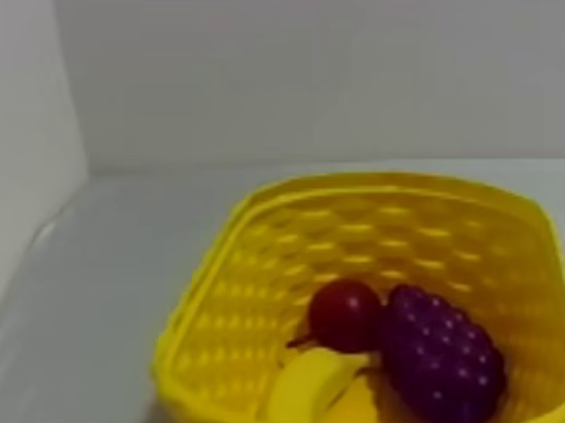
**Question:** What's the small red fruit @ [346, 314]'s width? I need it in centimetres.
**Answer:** In reality, the small red fruit @ [346, 314] is 4.3 centimetres wide.

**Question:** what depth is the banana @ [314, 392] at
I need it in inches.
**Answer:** The distance from the camera to the banana @ [314, 392] is 14.4 inches.

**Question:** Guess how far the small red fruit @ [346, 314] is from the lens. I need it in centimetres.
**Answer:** The distance from the camera to the small red fruit @ [346, 314] is 39.4 centimetres.

